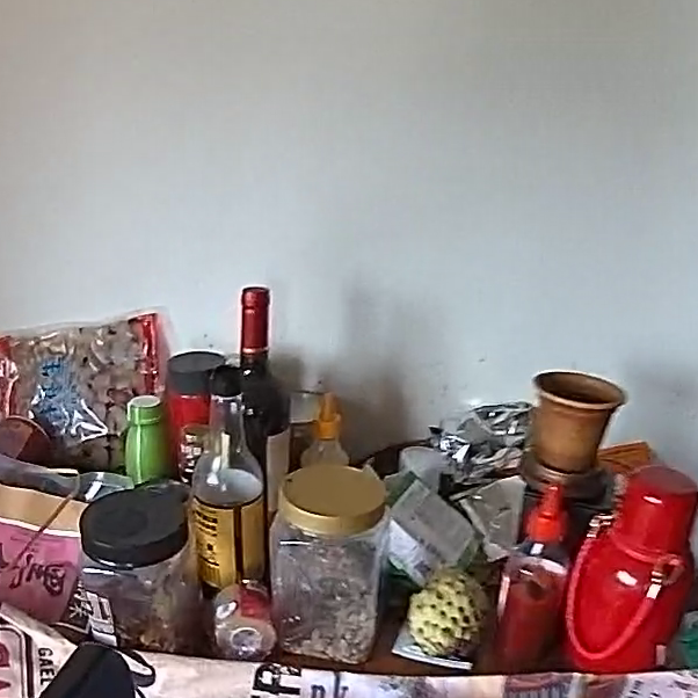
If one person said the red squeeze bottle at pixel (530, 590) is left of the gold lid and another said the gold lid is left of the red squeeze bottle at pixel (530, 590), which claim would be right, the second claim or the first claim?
the second claim

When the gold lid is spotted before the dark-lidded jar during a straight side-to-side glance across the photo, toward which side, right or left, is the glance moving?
left

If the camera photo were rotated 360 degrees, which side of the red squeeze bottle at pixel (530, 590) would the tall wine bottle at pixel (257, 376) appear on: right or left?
left

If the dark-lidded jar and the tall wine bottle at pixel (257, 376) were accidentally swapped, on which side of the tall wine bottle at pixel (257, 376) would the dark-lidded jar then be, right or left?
right

